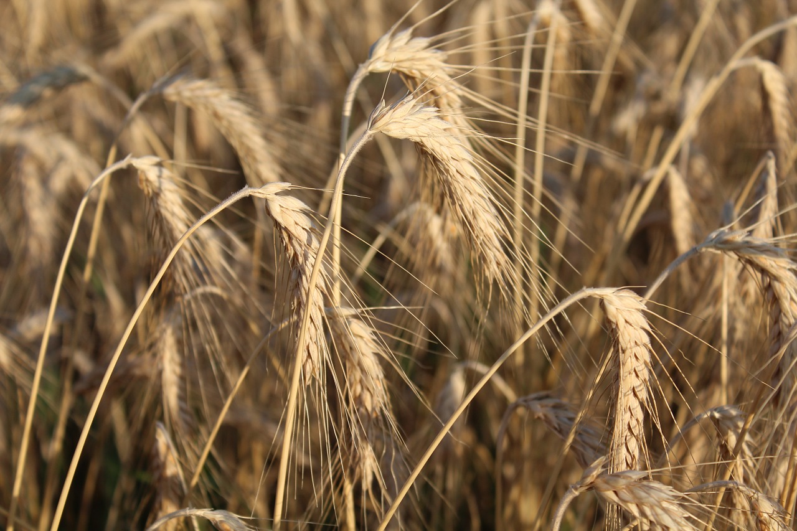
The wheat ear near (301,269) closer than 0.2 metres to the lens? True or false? false
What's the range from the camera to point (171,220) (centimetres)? ~42.2 centimetres
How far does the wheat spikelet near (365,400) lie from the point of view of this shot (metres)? ~0.411 metres
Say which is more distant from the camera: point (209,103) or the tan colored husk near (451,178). point (209,103)
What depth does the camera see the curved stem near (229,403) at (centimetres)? ~40.5 centimetres
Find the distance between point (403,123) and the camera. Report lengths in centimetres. ~35.6 centimetres
